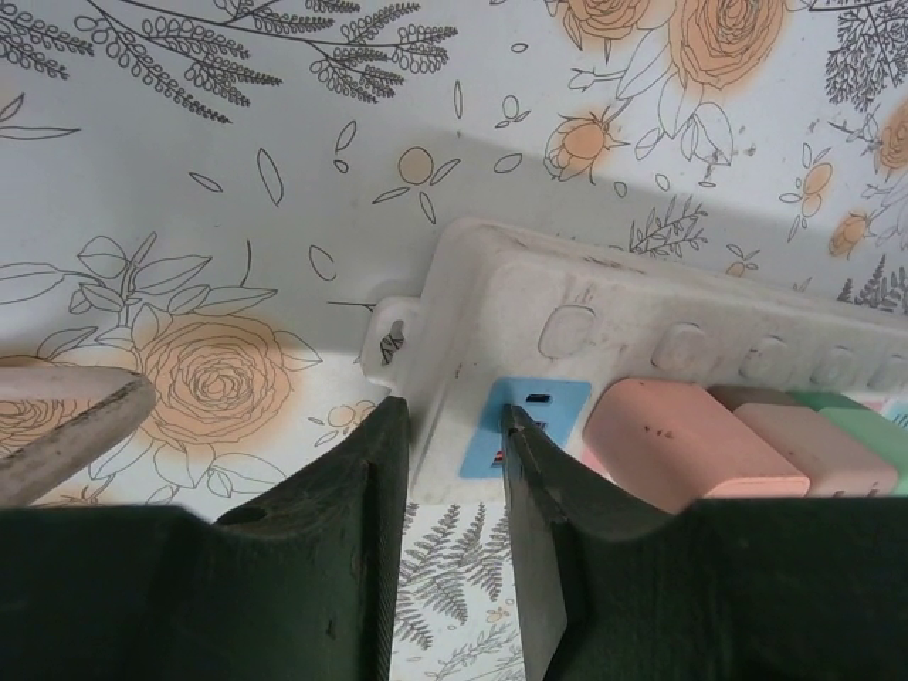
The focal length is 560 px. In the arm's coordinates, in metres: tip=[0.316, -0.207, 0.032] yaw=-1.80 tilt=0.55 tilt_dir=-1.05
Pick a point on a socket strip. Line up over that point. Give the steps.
Socket strip: pixel (515, 301)
Where the gripper would land: (453, 411)
Error right in the image ≈ 0.013 m
Error up in the image ≈ 0.033 m
Image right, in the arm's axes = (cos(yaw), sin(yaw)) = (cos(-1.80), sin(-1.80)) = (-0.227, -0.974)
Image up, in the arm's axes = (-sin(yaw), cos(yaw)) = (0.974, -0.227)
Move = error right × image right + error up × image up = 0.013 × (-0.227, -0.974) + 0.033 × (0.974, -0.227) = (0.029, -0.020) m
Target = tip + move = (0.316, -0.207) + (0.029, -0.020) = (0.345, -0.227) m
Length of the move = √(0.029² + (-0.020)²) = 0.035 m
Lined up to begin with (within 0.02 m)? 0.035 ≥ 0.02, so no
